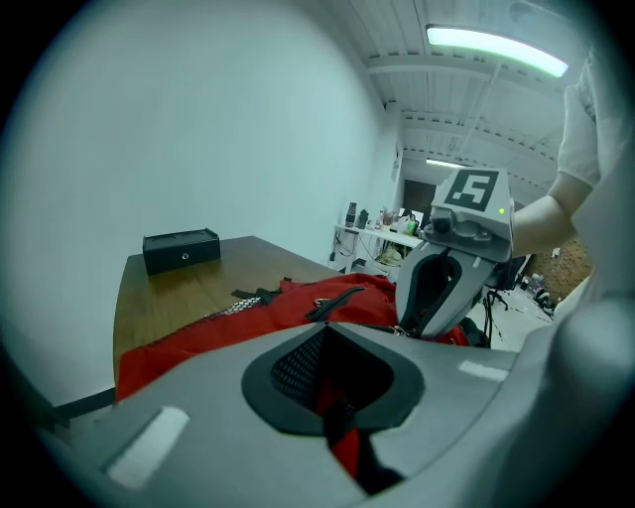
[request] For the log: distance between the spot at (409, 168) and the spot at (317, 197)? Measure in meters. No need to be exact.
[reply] It's about 4.41 meters.
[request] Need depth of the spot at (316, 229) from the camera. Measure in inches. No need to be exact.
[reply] It's roughly 50 inches from the lens.
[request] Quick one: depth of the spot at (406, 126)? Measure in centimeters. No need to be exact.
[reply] Close to 221 centimeters.
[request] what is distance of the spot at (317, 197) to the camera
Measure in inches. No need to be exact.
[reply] That's 45 inches.
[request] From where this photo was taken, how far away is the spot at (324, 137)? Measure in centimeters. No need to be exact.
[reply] It's roughly 98 centimeters from the lens.
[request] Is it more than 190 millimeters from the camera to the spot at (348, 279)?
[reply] Yes
